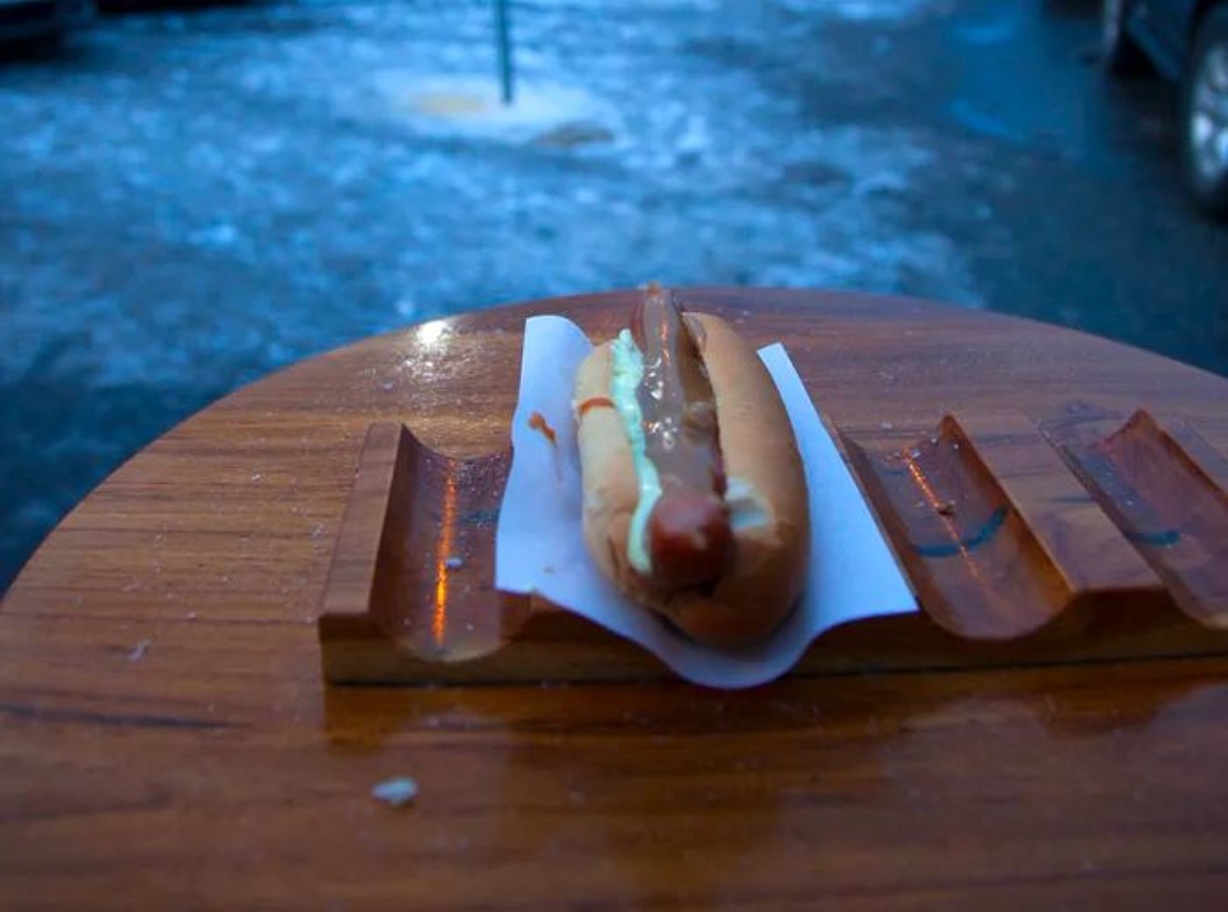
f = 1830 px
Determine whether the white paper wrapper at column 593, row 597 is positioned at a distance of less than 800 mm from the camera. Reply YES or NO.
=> YES
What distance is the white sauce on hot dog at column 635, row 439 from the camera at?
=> 534 mm
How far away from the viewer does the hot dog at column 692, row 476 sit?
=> 508 mm
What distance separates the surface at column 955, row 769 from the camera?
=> 482 mm
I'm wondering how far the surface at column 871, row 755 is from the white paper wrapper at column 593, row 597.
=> 86 mm
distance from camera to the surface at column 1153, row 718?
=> 500 mm
